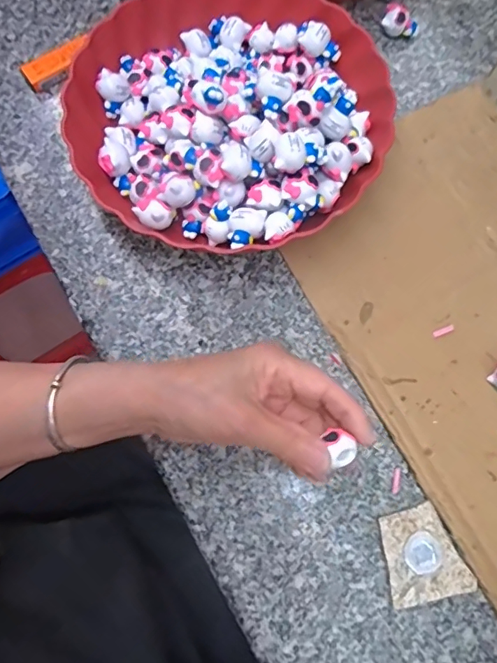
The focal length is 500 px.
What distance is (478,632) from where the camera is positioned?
33.4 centimetres

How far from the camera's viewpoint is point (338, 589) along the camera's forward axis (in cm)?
33.9

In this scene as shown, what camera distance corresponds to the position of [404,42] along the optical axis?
17.47 inches

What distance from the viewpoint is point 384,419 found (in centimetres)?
35.8

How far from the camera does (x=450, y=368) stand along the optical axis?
36.7 cm

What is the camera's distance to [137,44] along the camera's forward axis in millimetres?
404

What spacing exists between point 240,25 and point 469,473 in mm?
400

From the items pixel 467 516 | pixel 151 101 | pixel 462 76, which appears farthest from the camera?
pixel 462 76

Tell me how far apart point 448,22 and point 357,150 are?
0.210 metres

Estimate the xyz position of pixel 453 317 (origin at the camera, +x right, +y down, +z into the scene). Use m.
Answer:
(0.158, -0.011, 0.377)

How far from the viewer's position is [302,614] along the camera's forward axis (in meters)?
0.335

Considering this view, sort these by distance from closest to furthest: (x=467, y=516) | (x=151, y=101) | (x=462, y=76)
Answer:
(x=467, y=516)
(x=151, y=101)
(x=462, y=76)

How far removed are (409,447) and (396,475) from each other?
2.1cm

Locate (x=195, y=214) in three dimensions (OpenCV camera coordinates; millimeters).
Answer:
(-40, -89, 373)

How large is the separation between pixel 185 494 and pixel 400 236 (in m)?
0.253

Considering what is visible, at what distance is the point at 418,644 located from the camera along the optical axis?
0.331 metres

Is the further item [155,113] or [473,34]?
[473,34]

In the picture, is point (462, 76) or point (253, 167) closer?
point (253, 167)

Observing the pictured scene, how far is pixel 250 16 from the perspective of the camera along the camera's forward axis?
0.410m

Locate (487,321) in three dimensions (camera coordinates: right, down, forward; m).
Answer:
(0.184, -0.008, 0.376)

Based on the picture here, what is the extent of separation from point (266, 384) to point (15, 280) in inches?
22.25

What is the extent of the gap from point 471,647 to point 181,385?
25.8 centimetres

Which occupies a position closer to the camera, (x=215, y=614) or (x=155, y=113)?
(x=155, y=113)
